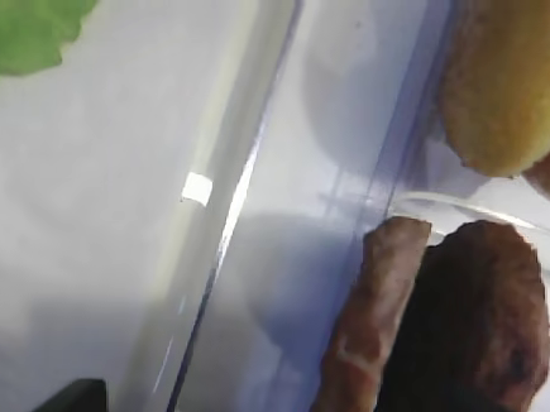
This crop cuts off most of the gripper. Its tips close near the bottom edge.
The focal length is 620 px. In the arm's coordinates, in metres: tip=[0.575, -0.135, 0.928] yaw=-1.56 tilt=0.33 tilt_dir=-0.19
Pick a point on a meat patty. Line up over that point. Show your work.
Meat patty: pixel (474, 325)
Where the gripper would land: (254, 331)
Offset right in the picture ≈ 0.057 m
Offset up in the picture ≈ 0.011 m
Picture right, in the arm's axes = (cos(yaw), sin(yaw)) = (cos(-1.56), sin(-1.56)) = (0.011, -1.000)
Picture up, in the arm's axes = (-sin(yaw), cos(yaw)) = (1.000, 0.011)
Move = offset right × picture right + offset up × picture up = 0.057 × (0.011, -1.000) + 0.011 × (1.000, 0.011) = (0.012, -0.057) m
Target = tip + move = (0.575, -0.135) + (0.012, -0.057) = (0.587, -0.192) m
Distance to move = √(0.012² + (-0.057)²) = 0.058 m
Lined up to begin with (within 0.02 m)? 0.058 ≥ 0.02, so no
